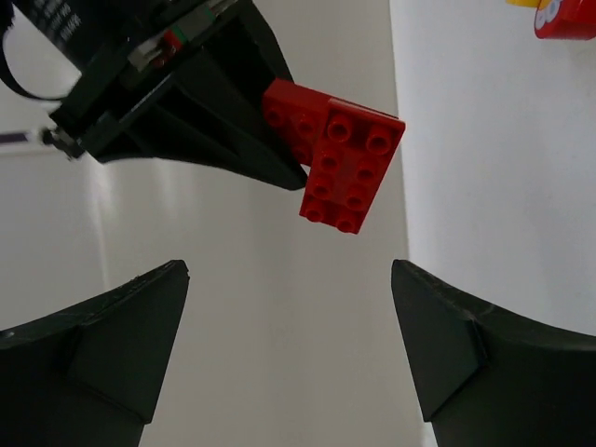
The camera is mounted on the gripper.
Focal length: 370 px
Depth to point [392, 244], please.

657 millimeters.

Depth to point [448, 54], please.

477 millimeters.

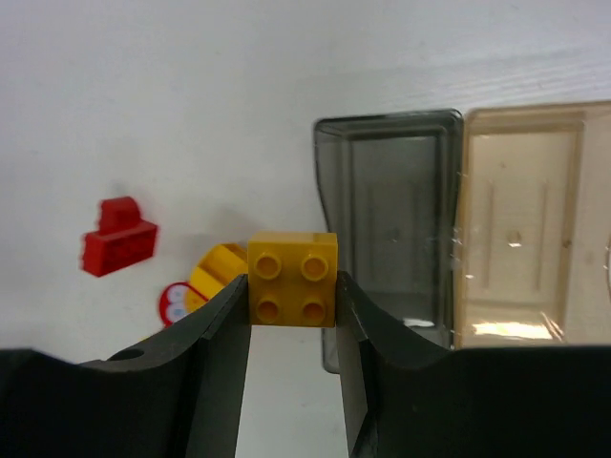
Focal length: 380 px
Depth to point [39, 55], please.

340 millimeters.

Depth to point [330, 260], please.

130 millimeters.

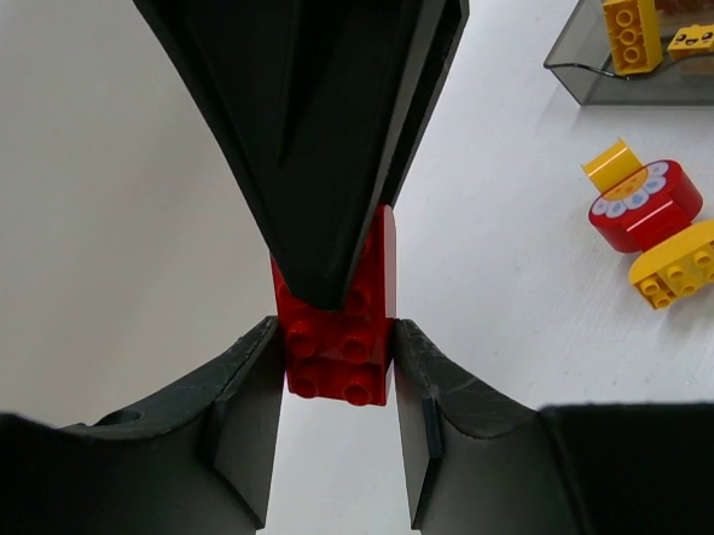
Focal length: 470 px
Depth to point [460, 244], please.

501 millimeters.

Depth to point [665, 416], please.

33 millimeters.

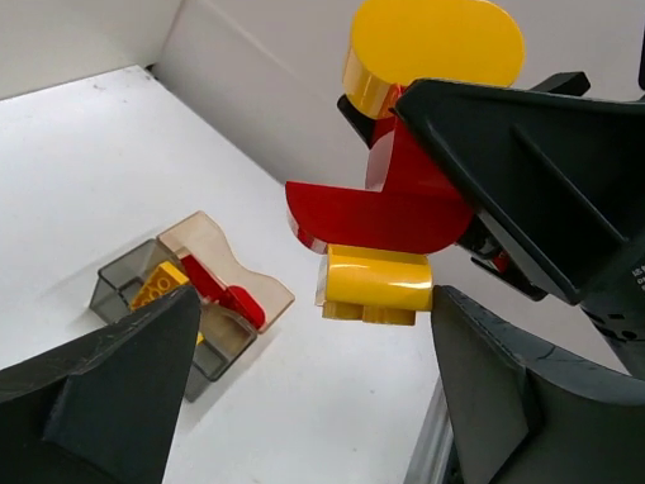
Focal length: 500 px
Depth to point [449, 363], please.

124 millimeters.

Depth to point [404, 189], please.

160 millimeters.

